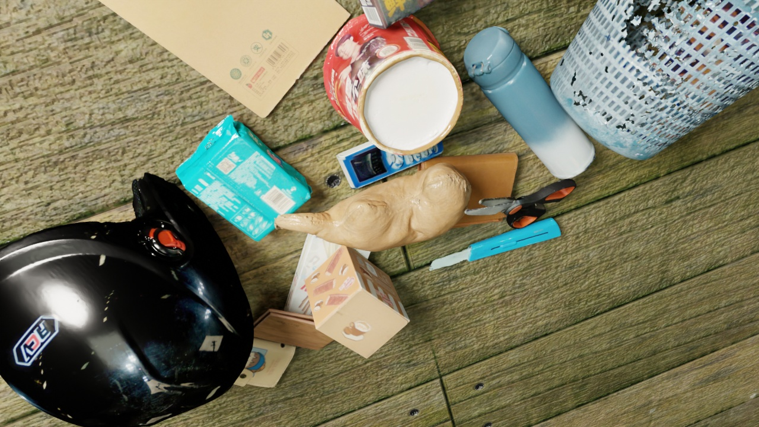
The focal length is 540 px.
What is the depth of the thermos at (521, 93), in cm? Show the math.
Opposite edges: (474, 36), (581, 173)
Actual size parallel to the image plane ≈ 20.9 cm
Size in pixels = √((581 - 474)² + (173 - 36)²) = 174 px
Depth = focal length · actual size / size in pixels = 540 · 20.9 / 174 = 64.9 cm
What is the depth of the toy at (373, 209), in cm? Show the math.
Opposite edges: (281, 229), (458, 171)
Actual size parallel to the image plane ≈ 21.7 cm
Size in pixels = √((458 - 281)² + (229 - 171)²) = 186 px
Depth = focal length · actual size / size in pixels = 540 · 21.7 / 186 = 63.0 cm
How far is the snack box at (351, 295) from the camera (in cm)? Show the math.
Opposite edges: (318, 267), (388, 340)
Actual size parallel to the image plane ≈ 12.8 cm
Size in pixels = √((388 - 318)² + (340 - 267)²) = 101 px
Depth = focal length · actual size / size in pixels = 540 · 12.8 / 101 = 68.4 cm
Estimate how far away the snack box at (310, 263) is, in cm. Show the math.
Opposite edges: (324, 240), (299, 314)
Actual size parallel to the image plane ≈ 10.5 cm
Size in pixels = √((324 - 299)² + (314 - 240)²) = 78 px
Depth = focal length · actual size / size in pixels = 540 · 10.5 / 78 = 72.7 cm
